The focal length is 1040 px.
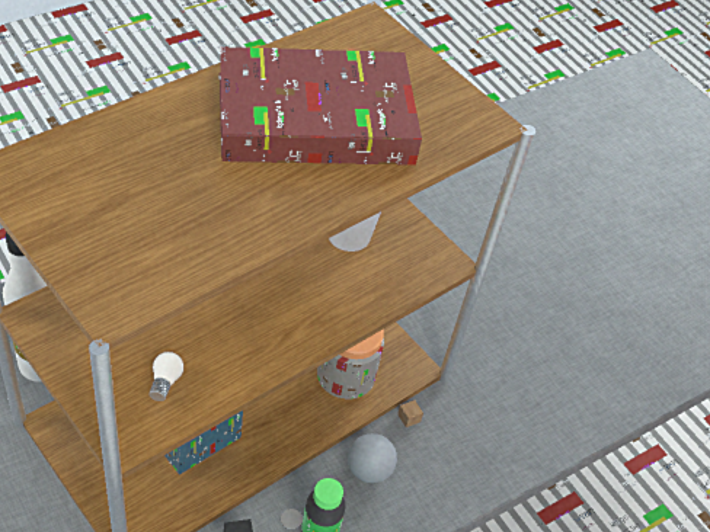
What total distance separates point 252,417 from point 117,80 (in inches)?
61.90

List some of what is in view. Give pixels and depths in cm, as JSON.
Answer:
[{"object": "bottle", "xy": [323, 515], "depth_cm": 108.9}, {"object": "bulb", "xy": [165, 374], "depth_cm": 98.8}, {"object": "ball", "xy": [371, 458], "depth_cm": 117.1}]

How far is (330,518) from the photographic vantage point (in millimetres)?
1092

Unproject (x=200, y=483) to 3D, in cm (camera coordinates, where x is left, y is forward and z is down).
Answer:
(17.6, 116.9, 24.7)

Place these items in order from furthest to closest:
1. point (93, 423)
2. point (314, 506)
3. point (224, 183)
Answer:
point (314, 506), point (93, 423), point (224, 183)

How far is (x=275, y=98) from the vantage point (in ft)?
3.098

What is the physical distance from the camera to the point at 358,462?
3.855 ft

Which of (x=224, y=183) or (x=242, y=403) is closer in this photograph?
(x=224, y=183)

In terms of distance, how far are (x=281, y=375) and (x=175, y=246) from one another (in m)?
0.229

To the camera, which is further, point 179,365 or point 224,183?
point 179,365

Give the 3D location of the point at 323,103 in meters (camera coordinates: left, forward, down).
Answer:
(0.029, 0.947, -0.146)

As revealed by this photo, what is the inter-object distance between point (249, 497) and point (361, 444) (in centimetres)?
14.2

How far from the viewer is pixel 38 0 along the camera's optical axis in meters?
2.684

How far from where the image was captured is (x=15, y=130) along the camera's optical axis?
7.986 ft

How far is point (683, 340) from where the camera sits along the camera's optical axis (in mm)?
1411

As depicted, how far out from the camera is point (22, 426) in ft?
3.922

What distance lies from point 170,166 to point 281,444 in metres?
0.429

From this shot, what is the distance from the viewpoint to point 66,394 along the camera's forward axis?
98.7 centimetres
